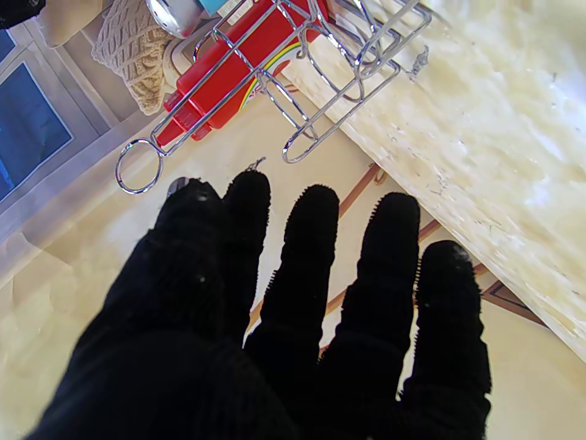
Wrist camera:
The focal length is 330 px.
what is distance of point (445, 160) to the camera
about 27.3 centimeters
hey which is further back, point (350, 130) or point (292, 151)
point (292, 151)
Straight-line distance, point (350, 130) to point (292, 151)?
about 10.5 centimeters
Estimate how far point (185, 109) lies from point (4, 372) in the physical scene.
about 49.0 centimeters
